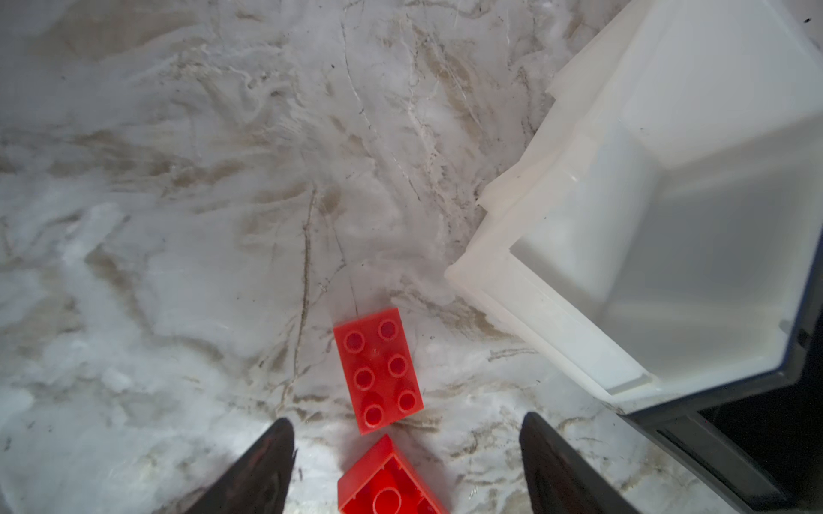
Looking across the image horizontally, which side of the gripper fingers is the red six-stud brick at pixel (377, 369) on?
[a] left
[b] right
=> [a] left
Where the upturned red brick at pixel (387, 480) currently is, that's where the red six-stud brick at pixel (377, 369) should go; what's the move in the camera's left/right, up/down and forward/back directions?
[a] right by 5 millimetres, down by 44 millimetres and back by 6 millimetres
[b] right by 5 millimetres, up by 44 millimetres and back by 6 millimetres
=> [a] right by 5 millimetres, down by 44 millimetres and back by 6 millimetres
